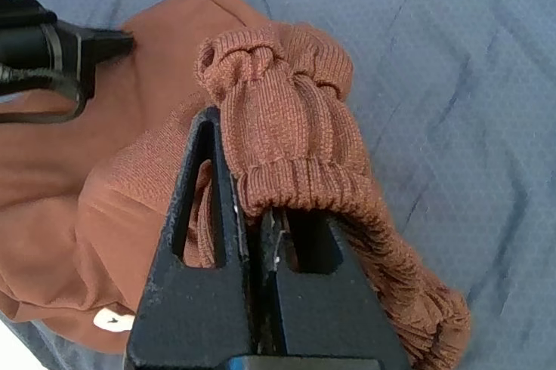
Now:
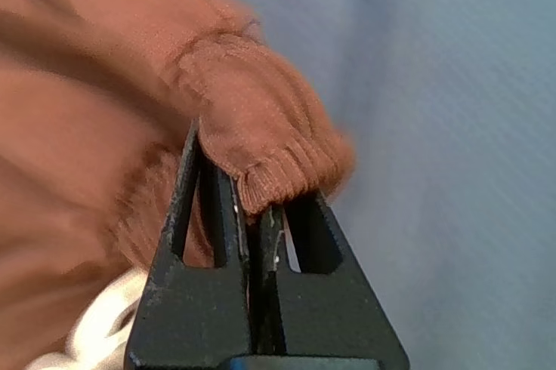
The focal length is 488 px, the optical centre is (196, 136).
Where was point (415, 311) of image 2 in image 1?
out of view
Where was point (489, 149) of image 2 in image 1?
out of view
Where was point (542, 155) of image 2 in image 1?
out of view
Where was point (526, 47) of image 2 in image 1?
out of view
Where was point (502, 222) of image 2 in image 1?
out of view
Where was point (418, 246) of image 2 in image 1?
out of view
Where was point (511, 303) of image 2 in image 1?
out of view
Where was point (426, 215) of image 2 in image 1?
out of view
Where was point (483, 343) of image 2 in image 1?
out of view
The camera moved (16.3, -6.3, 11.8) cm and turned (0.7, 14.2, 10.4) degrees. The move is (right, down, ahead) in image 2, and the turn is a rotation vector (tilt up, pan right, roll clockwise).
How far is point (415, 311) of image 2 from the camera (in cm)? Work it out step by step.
In image 1: out of view, so can't triangulate
Depth by eye ≈ 23.0 cm
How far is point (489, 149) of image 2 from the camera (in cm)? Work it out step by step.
In image 1: out of view, so can't triangulate
Depth by eye ≈ 24.8 cm
